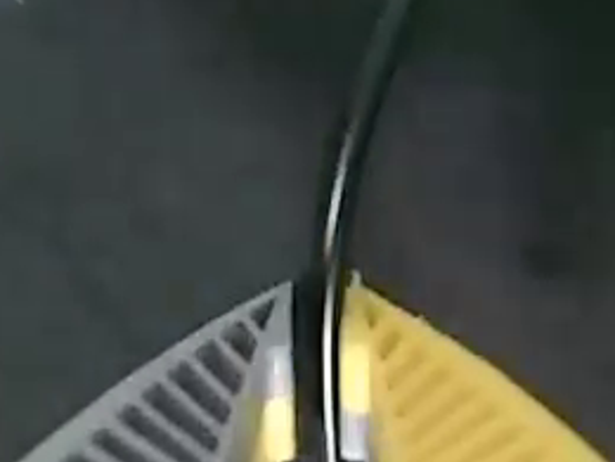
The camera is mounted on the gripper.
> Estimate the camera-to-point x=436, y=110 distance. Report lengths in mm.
149
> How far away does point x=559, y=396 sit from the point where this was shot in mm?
168
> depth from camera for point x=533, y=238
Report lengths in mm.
156
